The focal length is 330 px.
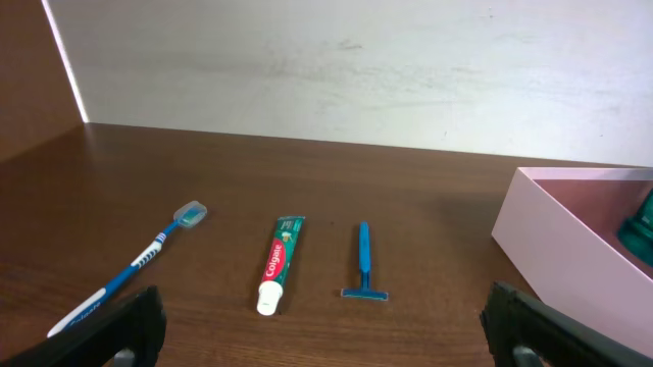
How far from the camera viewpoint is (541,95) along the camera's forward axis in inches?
21.63

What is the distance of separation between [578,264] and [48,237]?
521 millimetres

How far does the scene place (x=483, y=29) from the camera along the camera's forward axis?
50.8 cm

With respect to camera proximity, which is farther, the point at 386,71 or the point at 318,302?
the point at 386,71

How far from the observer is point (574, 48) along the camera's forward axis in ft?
1.669

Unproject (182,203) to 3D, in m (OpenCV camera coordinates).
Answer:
(-0.188, 0.025, 0.428)

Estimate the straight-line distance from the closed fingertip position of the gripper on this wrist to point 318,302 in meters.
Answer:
0.221

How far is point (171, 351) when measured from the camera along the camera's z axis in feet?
0.835

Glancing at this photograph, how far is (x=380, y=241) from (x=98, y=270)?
0.293 metres

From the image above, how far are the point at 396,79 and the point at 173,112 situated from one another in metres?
0.419

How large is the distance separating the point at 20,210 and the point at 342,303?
0.406 meters

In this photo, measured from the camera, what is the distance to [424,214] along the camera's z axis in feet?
1.423

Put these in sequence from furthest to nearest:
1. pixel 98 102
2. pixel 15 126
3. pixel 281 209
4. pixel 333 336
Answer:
pixel 98 102 > pixel 15 126 > pixel 281 209 > pixel 333 336

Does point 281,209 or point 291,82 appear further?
point 291,82

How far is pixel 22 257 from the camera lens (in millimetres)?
332

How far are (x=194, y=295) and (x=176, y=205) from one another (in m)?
0.161

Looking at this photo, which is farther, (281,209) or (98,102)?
(98,102)

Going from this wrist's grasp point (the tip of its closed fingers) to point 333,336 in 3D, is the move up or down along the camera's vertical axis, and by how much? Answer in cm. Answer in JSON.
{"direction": "down", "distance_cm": 9.3}

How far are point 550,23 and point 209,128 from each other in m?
0.600

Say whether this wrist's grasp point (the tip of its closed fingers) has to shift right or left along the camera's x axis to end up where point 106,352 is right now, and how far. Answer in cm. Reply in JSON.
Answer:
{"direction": "left", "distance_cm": 4.7}

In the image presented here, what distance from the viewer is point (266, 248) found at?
363 millimetres

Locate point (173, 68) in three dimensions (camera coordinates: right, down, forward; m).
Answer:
(-0.274, -0.207, 0.588)

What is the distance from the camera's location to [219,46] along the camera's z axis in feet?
1.837

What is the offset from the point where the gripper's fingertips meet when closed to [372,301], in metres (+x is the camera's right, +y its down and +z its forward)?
(0.043, 0.075, 0.211)

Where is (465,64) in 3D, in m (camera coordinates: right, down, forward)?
(0.225, -0.195, 0.537)

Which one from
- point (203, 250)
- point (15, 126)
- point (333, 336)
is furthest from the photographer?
point (15, 126)

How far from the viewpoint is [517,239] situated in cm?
35.0
